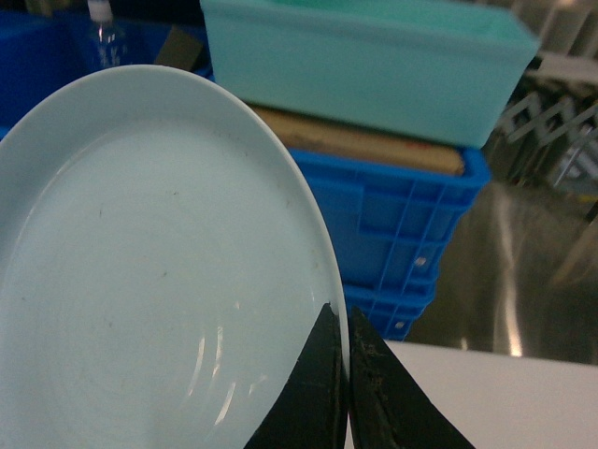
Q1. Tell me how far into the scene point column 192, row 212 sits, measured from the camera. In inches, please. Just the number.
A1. 5.0

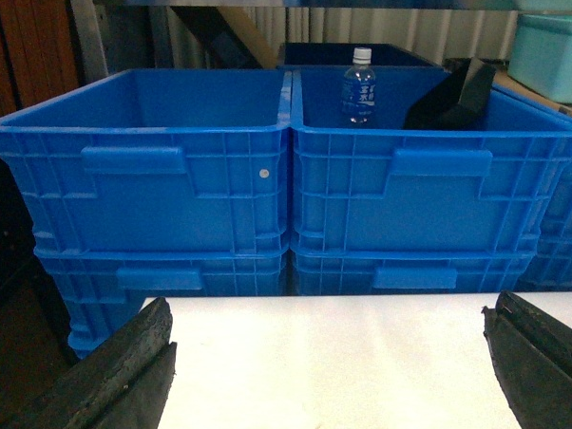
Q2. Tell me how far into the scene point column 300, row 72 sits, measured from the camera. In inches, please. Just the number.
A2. 28.7

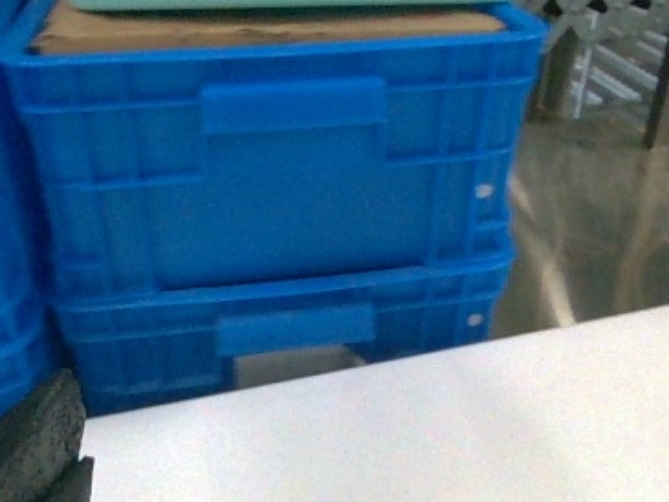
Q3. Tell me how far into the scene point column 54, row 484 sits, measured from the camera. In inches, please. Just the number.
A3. 3.5

